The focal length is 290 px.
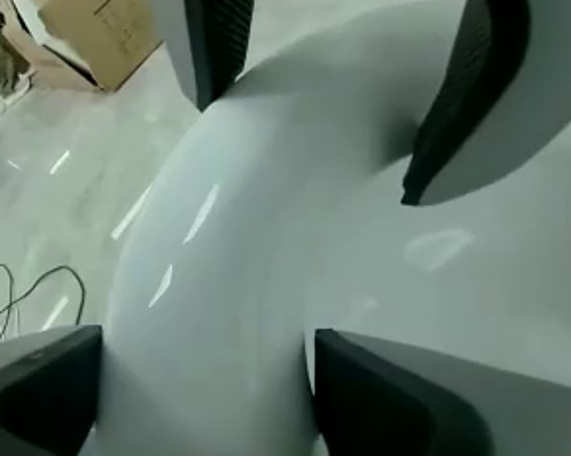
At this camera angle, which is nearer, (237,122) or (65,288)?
(237,122)

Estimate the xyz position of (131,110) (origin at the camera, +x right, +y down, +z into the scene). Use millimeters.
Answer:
(-525, -407, 880)

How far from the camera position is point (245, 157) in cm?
8.9

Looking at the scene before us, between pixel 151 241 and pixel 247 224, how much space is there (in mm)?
30

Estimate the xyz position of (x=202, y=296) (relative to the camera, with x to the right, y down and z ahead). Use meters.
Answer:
(-0.023, 0.020, 0.084)

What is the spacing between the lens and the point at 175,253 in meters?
0.083

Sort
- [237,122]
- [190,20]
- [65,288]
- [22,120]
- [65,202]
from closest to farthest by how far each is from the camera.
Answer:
[190,20]
[237,122]
[65,288]
[65,202]
[22,120]

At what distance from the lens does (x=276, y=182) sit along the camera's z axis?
0.093 m

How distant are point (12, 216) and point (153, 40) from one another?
945 mm

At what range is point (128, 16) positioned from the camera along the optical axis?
858mm

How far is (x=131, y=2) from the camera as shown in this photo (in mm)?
842

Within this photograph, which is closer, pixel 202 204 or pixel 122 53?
pixel 202 204

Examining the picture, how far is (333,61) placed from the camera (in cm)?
9.5

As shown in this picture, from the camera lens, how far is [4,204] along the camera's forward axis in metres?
0.859

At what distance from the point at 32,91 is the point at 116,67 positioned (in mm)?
1161

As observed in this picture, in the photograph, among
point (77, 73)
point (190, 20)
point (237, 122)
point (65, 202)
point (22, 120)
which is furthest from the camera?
point (22, 120)

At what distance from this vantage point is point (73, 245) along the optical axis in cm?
66.6

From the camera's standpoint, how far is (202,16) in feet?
0.210

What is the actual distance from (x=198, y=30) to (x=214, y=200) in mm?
50

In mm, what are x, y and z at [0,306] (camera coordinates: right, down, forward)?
(-821, 275, 626)

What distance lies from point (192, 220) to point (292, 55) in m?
0.067

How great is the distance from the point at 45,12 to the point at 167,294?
109.6 cm

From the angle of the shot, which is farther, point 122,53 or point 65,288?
point 122,53
